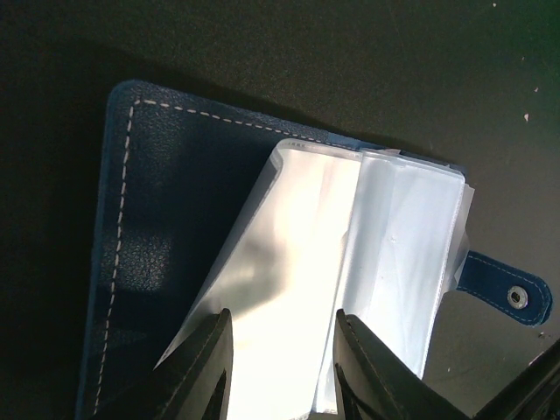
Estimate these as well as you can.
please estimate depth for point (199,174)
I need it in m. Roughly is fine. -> approx. 0.08 metres
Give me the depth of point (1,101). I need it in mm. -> approx. 60 millimetres
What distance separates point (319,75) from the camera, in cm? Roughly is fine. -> approx. 10 centimetres
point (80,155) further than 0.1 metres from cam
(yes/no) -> no
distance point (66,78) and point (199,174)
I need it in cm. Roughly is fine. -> approx. 3 centimetres
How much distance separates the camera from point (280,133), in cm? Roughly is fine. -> approx. 10 centimetres
